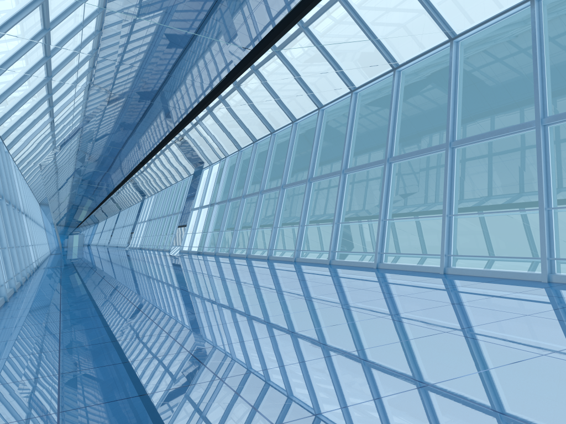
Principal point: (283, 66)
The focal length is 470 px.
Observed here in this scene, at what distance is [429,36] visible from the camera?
30.0 ft

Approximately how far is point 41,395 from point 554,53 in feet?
204

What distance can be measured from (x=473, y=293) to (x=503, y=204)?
158 feet

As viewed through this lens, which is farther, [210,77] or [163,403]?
[210,77]

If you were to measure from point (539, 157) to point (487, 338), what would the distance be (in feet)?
13.3

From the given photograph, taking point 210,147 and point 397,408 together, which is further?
point 210,147

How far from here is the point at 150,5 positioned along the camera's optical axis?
20.4ft

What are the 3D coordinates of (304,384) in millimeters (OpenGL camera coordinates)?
(136, -2036, -2991)

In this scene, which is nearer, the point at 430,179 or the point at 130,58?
the point at 130,58

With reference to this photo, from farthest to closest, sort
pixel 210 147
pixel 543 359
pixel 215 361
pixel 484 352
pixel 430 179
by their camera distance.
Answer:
1. pixel 430 179
2. pixel 210 147
3. pixel 215 361
4. pixel 484 352
5. pixel 543 359

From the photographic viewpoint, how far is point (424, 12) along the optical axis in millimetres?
7436

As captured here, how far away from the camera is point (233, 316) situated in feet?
18.2

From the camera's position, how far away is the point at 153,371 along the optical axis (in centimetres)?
352

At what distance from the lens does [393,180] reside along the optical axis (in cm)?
4283

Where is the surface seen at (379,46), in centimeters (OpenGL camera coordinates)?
(183, 37, -889)

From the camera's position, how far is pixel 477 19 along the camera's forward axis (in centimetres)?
878

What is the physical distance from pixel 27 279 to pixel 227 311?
1093 centimetres

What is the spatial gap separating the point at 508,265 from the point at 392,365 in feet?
167

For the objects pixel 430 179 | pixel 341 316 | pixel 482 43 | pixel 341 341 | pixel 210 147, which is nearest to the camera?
pixel 341 341

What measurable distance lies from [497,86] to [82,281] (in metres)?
50.7

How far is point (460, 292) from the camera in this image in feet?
19.6

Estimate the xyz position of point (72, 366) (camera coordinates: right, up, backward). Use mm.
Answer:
(-1720, -2460, -3826)

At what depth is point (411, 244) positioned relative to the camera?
1630 inches
